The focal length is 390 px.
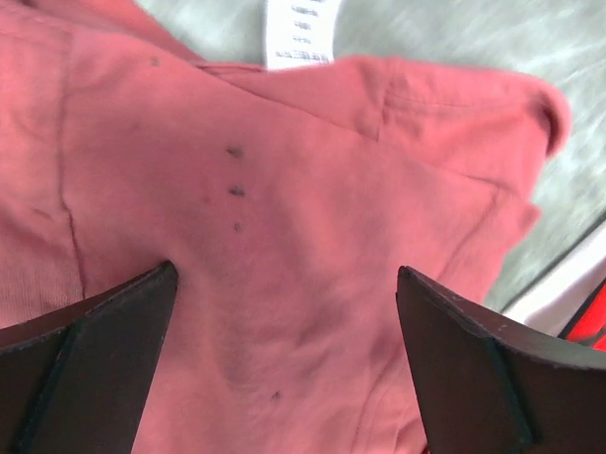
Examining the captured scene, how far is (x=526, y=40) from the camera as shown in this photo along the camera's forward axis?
169 millimetres

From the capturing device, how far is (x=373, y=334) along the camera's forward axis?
0.18 m

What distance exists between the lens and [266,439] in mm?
173

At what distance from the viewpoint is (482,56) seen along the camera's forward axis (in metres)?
0.17

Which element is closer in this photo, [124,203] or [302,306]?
[124,203]

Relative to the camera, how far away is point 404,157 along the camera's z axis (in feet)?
0.53

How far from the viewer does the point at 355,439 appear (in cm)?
19.6

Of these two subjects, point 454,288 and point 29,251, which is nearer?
point 29,251

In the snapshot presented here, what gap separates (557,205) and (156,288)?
198 mm

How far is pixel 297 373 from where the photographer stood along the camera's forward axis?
0.17m

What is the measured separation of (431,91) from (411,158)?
28 mm

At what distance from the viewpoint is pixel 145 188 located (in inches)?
5.13

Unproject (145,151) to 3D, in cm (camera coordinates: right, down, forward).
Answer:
(-5.2, -2.5, 12.7)

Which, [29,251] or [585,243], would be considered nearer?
[29,251]

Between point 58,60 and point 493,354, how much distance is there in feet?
0.46

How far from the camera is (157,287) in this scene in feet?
0.43

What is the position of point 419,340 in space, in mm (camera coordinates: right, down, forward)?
(36, 35, 121)

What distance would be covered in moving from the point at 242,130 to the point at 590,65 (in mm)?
169

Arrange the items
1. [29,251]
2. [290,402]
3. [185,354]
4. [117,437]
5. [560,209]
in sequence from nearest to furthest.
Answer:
[117,437], [29,251], [185,354], [290,402], [560,209]

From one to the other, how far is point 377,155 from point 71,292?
125mm

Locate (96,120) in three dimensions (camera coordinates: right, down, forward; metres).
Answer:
(-0.066, -0.034, 0.122)

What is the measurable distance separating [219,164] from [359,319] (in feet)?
0.30

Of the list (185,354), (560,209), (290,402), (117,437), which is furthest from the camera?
(560,209)
